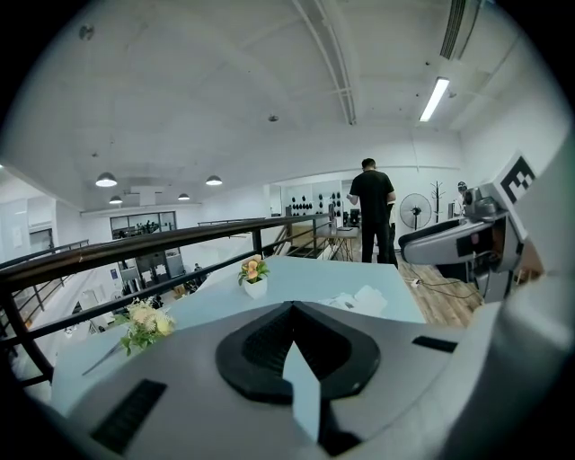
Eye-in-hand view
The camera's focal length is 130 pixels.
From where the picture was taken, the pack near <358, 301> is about 0.33 metres away.
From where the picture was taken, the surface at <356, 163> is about 2.97 metres away.
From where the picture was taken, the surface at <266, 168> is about 4.06 metres away.
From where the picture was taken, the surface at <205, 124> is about 2.48 metres away.
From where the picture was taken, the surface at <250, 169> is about 4.29 metres away.
